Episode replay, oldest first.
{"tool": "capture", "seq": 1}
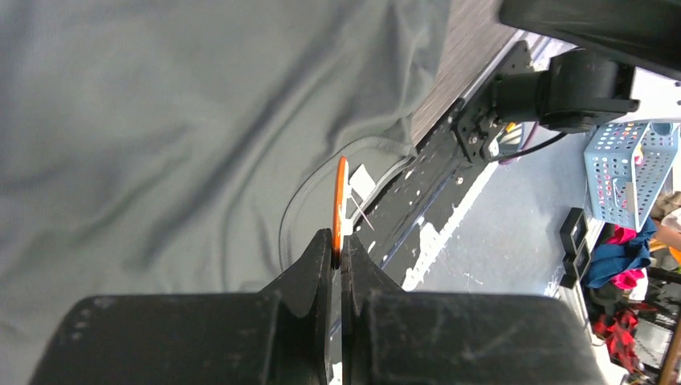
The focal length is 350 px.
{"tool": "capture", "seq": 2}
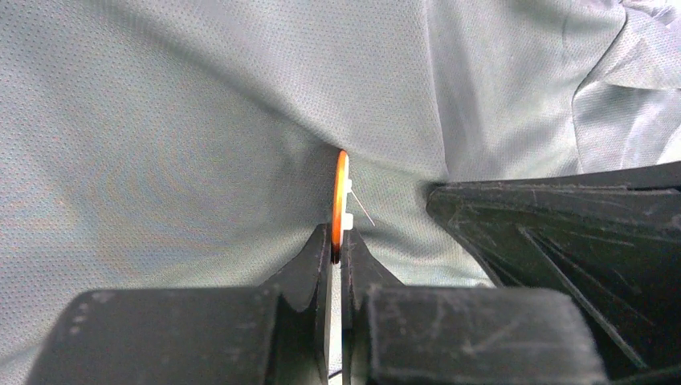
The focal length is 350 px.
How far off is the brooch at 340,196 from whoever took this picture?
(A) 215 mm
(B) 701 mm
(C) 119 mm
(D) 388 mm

(C)

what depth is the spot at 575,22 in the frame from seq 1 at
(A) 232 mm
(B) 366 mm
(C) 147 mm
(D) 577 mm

(C)

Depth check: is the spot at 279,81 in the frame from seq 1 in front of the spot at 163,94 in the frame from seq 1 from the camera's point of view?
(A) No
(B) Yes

(A)

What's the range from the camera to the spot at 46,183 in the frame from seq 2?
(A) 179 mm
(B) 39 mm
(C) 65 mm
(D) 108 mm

(D)

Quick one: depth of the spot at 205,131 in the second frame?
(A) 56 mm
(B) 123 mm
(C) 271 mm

(B)

